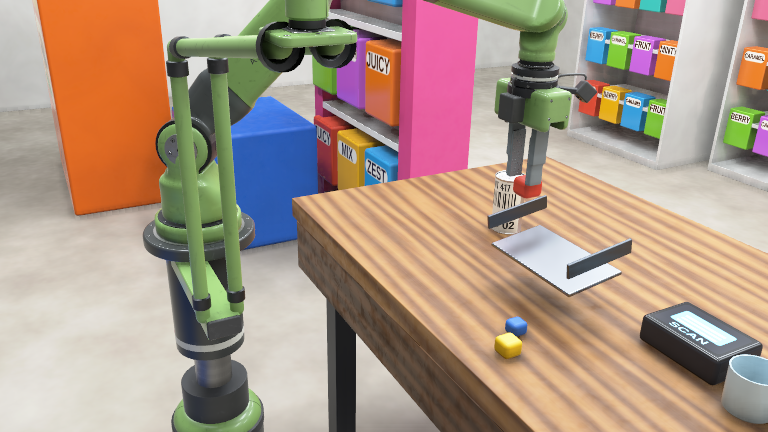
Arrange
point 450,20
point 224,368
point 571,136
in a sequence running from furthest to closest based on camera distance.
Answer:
point 571,136 → point 450,20 → point 224,368

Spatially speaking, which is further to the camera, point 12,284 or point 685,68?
point 685,68

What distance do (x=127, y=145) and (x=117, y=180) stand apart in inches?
7.45

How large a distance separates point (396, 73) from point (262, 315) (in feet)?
3.451

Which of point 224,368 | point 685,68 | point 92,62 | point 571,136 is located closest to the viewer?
point 224,368

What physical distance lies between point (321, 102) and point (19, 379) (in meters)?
1.784

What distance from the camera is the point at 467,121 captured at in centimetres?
265.4

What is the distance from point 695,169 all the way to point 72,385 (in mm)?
3703

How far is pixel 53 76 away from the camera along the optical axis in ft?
10.205

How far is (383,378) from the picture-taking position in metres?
2.232

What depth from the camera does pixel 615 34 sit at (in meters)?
4.368

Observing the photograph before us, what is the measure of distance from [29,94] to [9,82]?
0.157 meters

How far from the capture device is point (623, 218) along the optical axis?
1.624 metres

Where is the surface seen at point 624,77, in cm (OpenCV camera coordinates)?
(174.7, -100.6, 489.9)

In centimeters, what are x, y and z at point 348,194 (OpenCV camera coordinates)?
(-9.1, -5.5, 173.5)

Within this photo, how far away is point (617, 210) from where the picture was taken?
1.670 m

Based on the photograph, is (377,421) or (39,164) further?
(39,164)

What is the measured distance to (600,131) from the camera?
4.804 metres

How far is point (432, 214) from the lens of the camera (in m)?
1.625

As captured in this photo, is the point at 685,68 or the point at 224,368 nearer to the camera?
the point at 224,368

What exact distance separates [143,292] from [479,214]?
1647mm

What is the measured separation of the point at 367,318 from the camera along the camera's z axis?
1.397 m

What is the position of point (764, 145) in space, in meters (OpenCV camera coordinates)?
(2.206, -0.409, 3.911)
